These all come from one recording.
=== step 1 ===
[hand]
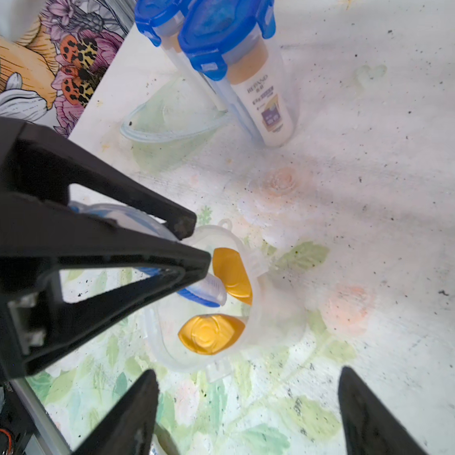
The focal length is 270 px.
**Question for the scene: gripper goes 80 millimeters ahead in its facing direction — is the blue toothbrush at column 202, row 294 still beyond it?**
No

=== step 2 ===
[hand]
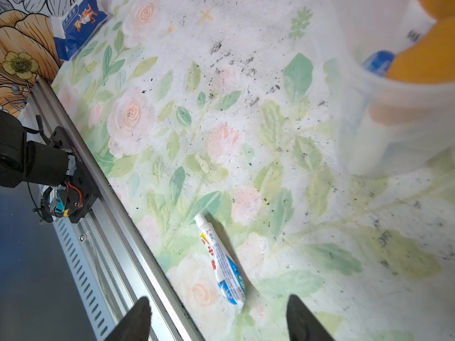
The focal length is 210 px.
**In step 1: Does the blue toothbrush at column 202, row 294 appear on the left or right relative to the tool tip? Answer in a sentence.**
To bring the tool in line with the blue toothbrush at column 202, row 294, nudge it left.

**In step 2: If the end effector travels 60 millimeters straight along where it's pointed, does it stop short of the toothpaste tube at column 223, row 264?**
Yes

